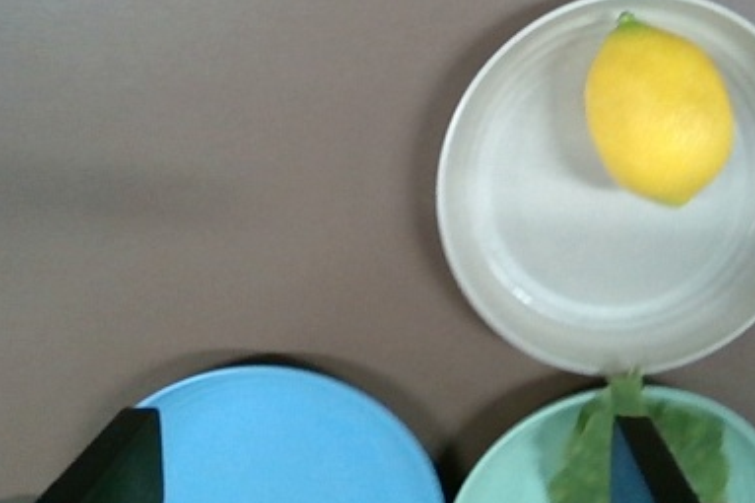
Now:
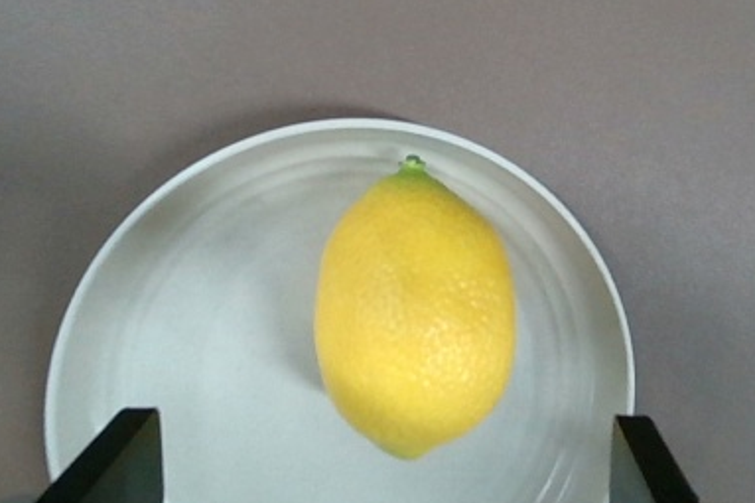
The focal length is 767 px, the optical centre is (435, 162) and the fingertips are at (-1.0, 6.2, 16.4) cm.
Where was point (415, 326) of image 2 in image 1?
[668, 115]
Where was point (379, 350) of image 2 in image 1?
[649, 137]
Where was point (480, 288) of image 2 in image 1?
[701, 80]
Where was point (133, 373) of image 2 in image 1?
[479, 212]
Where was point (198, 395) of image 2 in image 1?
[523, 213]
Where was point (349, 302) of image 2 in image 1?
[620, 114]
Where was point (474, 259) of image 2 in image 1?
[692, 63]
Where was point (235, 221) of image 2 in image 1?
[513, 96]
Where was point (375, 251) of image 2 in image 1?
[627, 77]
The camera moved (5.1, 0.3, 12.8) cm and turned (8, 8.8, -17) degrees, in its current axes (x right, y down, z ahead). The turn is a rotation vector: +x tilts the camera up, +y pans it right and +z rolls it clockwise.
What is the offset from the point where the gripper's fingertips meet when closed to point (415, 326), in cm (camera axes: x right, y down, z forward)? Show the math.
In image 1: (668, 115)
Lens distortion: small
Without the rotation = (668, 115) rotated by (-8, -8.8, 17) degrees = (535, 272)
Shift in x = 535 − 415 = 120 px
Pixels from centre = 535 − 435 = 100 px
Depth = (focal length × move right − pixels from centre × move ahead) ÷ shift = (767 × 5.1 − 100 × 12.8) ÷ 120 = (3911.7 − 1280) ÷ 120 = 2631.7 ÷ 120 = 21.9 cm
Right of the camera = (x − centre x) × depth ÷ focal length = (415 − 435) × 21.9 ÷ 767 = -0.6 cm
Down from the camera = (y − centre y) × depth ÷ focal length = (326 − 162) × 21.9 ÷ 767 = 4.7 cm
From the fingertips = (right, down, depth) − fingertips = (-0.6, 4.7, 21.9) − (-1.0, 6.2, 16.4) = (0.4, -1.5, 5.5) cm
If I closed now, would that point be between the fingertips? no
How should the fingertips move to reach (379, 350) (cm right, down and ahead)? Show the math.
In image 1: (649, 137)
Lens distortion: small
Without the rotation = (649, 137) rotated by (-8, -8.8, 17) degrees = (512, 288)
Shift in x = 512 − 379 = 133 px
Pixels from centre = 512 − 435 = 77 px
Depth = (focal length × move right − pixels from centre × move ahead) ÷ shift = (767 × 5.1 − 77 × 12.8) ÷ 133 = (3911.7 − 985.6) ÷ 133 = 2926.1 ÷ 133 = 22.0 cm
Right of the camera = (x − centre x) × depth ÷ focal length = (379 − 435) × 22.0 ÷ 767 = -1.6 cm
Down from the camera = (y − centre y) × depth ÷ focal length = (350 − 162) × 22.0 ÷ 767 = 5.4 cm
From the fingertips = (right, down, depth) − fingertips = (-1.6, 5.4, 22.0) − (-1.0, 6.2, 16.4) = (-0.6, -0.8, 5.6) cm
If I closed now, would that point be between the fingertips? no
